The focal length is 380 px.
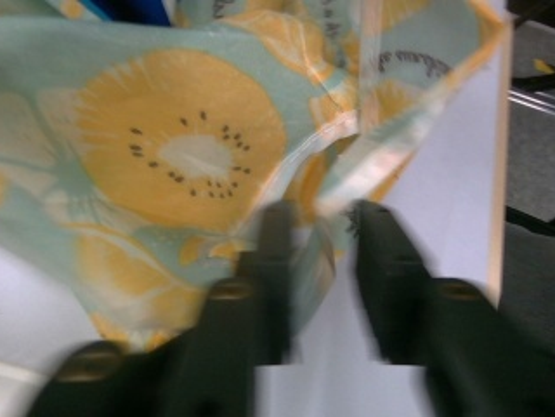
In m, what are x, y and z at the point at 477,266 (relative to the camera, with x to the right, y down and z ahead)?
(0.139, 0.040, 0.256)

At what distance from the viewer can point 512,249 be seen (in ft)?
1.27

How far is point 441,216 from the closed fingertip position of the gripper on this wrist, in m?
0.18

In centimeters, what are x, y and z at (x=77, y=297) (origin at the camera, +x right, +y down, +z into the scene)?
(-10.8, 4.8, 20.5)

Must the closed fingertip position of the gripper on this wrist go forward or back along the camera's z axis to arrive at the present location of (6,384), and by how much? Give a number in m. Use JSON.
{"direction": "forward", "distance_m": 0.076}

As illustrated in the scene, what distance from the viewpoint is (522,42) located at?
1.31m

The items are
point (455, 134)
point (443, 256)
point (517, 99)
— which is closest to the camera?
point (443, 256)

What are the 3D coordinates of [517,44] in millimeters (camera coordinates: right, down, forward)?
(855, -584, 1305)

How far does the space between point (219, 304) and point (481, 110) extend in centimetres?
31.3

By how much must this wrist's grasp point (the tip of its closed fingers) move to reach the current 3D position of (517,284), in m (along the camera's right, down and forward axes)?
(0.236, 0.070, 0.267)

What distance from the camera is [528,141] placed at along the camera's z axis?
3.929ft

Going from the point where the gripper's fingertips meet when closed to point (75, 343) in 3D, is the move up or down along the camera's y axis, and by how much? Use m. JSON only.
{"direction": "down", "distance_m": 0.064}

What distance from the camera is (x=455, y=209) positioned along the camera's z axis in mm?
268

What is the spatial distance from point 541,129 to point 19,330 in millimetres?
1481

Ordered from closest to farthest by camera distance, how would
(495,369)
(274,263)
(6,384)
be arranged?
(495,369)
(274,263)
(6,384)

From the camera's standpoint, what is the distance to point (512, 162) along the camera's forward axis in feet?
3.80

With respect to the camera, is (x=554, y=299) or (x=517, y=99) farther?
(x=517, y=99)

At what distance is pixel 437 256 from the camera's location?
0.831 feet

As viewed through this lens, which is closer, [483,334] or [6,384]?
[483,334]

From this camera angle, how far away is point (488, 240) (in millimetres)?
265

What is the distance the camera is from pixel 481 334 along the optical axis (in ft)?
0.19

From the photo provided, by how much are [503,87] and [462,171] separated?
10.9 centimetres

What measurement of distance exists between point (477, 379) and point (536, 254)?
41.8cm

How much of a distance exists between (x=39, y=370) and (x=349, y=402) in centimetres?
16.7

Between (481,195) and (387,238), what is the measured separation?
229 mm

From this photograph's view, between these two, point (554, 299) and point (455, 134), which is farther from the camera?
point (554, 299)

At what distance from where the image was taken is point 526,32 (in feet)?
4.38
